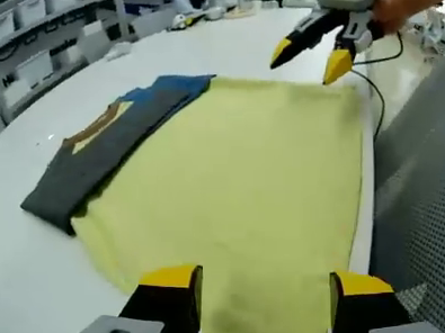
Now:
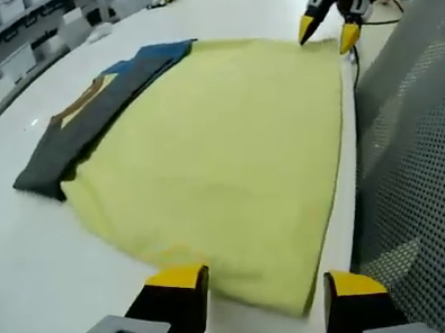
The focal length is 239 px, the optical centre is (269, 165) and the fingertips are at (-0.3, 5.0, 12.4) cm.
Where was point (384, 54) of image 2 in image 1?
[408, 110]
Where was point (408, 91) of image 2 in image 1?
[429, 147]
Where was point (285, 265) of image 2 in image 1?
[294, 323]
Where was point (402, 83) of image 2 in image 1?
[424, 140]
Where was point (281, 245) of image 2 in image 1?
[291, 301]
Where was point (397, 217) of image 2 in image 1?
[409, 268]
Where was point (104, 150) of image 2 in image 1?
[117, 187]
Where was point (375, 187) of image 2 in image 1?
[391, 245]
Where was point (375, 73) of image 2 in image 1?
[398, 129]
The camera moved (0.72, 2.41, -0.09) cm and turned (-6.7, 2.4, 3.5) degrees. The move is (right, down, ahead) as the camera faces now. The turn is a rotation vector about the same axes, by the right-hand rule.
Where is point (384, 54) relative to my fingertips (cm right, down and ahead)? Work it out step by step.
Match in image 1: (408, 110)
Lens distortion: too large to triangulate
Depth ≈ 21.9 cm
Right of the camera ≈ 12.6 cm
Down from the camera ≈ -12.1 cm
Offset = (right, down, depth) - fingertips = (12.6, -12.1, 21.9) - (-0.3, 5.0, 12.4) = (12.9, -17.1, 9.5) cm
Would closing now pinch that exact spot? no
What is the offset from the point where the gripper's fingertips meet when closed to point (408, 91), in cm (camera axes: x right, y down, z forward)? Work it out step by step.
Match in image 1: (429, 147)
Lens distortion: too large to triangulate
Depth ≈ 16.5 cm
Right of the camera ≈ 11.4 cm
Down from the camera ≈ -6.0 cm
Offset = (right, down, depth) - fingertips = (11.4, -6.0, 16.5) - (-0.3, 5.0, 12.4) = (11.7, -11.0, 4.1) cm
Would closing now pinch that exact spot? no
